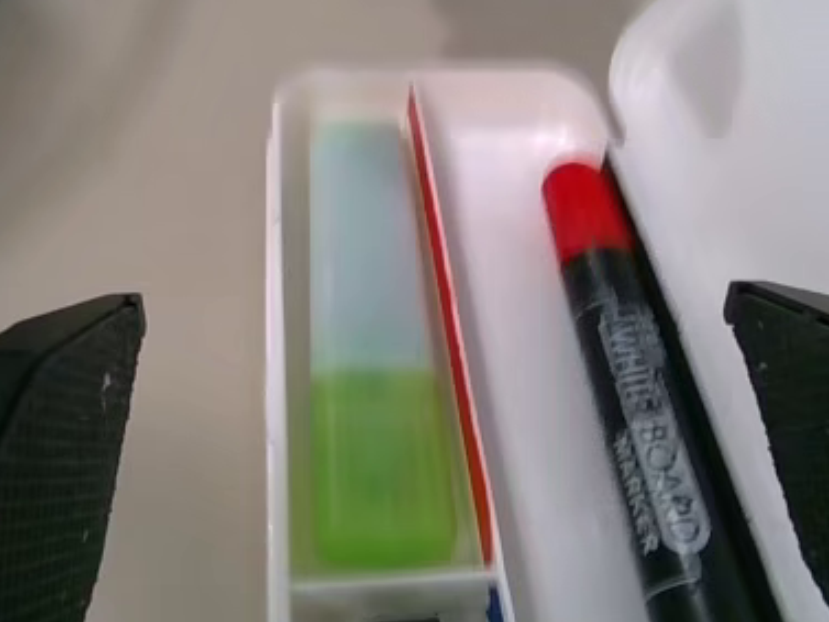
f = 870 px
Operator: Looking at the green highlighter at (x=383, y=469), how wide is it?
Robot: 0.026 m
Operator: How far back from the lens is the green highlighter at (x=383, y=469)?
Robot: 0.164 m
